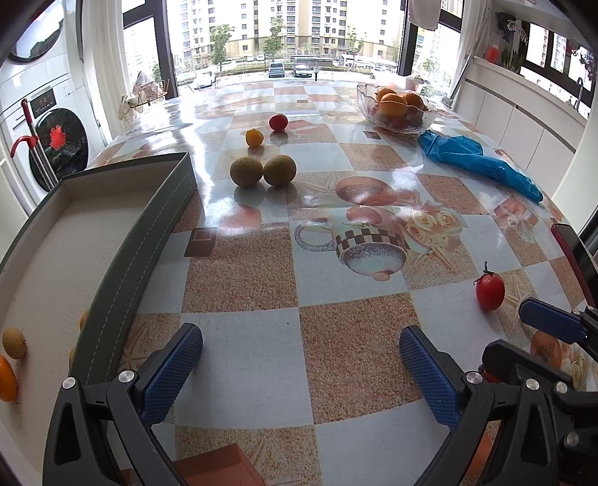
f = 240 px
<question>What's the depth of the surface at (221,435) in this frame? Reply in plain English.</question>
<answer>Close to 76 mm.</answer>
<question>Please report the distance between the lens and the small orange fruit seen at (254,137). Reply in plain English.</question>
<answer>Somewhere near 237 mm.</answer>
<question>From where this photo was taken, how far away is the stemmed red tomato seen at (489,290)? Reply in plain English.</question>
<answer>I'd estimate 110 mm.</answer>
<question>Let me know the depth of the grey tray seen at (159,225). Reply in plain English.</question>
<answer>138 mm, roughly.</answer>
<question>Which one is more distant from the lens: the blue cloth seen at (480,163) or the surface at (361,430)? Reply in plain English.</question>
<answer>The blue cloth seen at (480,163), I'd say.</answer>
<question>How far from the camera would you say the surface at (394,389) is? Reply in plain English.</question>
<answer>Roughly 92 mm.</answer>
